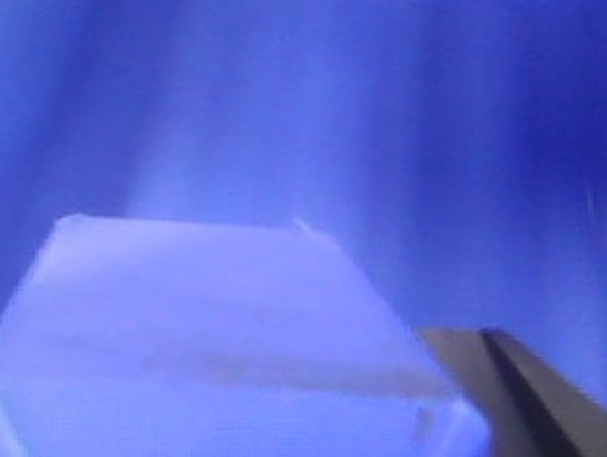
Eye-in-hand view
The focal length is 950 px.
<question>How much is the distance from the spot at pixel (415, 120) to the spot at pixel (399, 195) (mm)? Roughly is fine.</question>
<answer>58 millimeters.</answer>
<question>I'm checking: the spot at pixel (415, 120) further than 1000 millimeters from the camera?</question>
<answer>No.</answer>
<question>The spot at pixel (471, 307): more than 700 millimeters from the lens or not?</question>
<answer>No.</answer>
